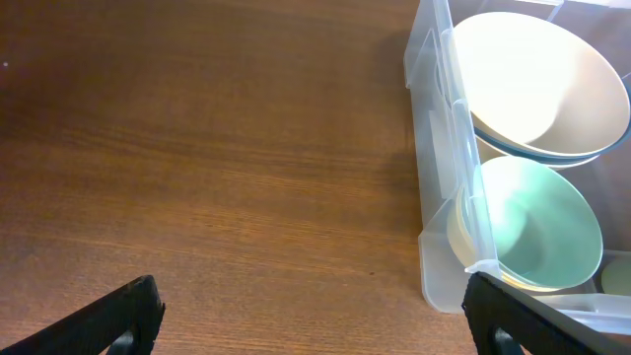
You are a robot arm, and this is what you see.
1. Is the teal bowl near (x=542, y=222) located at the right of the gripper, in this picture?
yes
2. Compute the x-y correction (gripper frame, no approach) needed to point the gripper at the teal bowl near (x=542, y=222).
Right 0.224 m and down 0.104 m.
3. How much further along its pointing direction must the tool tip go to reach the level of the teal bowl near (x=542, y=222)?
Approximately 0.192 m.
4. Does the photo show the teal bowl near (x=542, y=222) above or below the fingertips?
Above.
